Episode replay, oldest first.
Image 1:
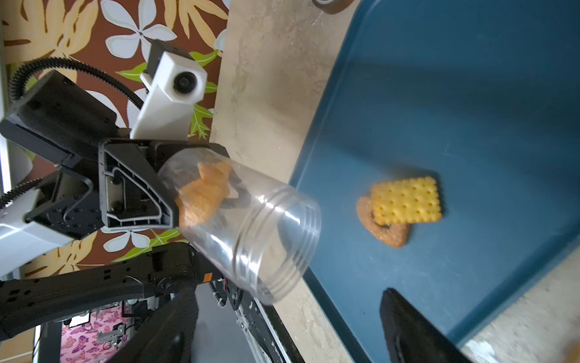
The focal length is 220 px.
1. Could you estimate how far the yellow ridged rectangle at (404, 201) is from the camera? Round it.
~7 inches.
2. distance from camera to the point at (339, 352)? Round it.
~10 inches.
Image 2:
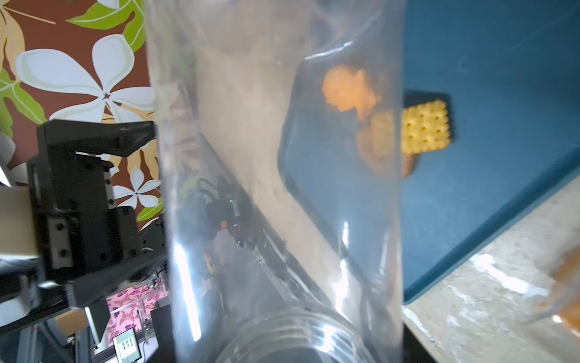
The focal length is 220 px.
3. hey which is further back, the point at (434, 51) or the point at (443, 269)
The point at (443, 269).
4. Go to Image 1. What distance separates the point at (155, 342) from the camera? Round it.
~3 inches.
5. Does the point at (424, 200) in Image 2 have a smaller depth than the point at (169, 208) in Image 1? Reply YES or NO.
NO.
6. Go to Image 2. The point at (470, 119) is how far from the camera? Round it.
~6 inches.
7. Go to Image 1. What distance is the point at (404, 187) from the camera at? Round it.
~7 inches.
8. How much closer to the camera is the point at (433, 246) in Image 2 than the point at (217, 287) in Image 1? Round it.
13 inches.
